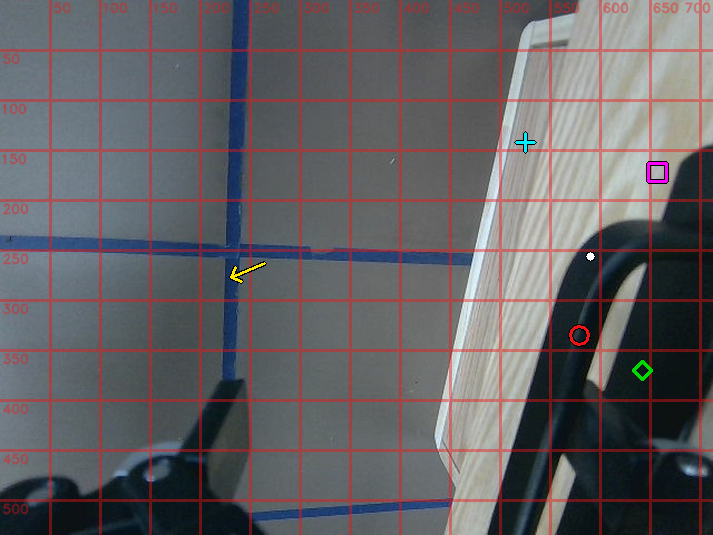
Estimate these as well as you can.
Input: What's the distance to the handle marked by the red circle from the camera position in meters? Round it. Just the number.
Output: 0.12
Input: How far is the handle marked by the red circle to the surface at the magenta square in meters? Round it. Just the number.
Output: 0.08
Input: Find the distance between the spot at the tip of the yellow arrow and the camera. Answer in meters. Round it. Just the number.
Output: 0.37
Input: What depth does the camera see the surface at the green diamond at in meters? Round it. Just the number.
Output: 0.15
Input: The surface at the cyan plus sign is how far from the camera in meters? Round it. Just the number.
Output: 0.34
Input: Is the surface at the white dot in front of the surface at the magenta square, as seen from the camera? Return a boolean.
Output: true
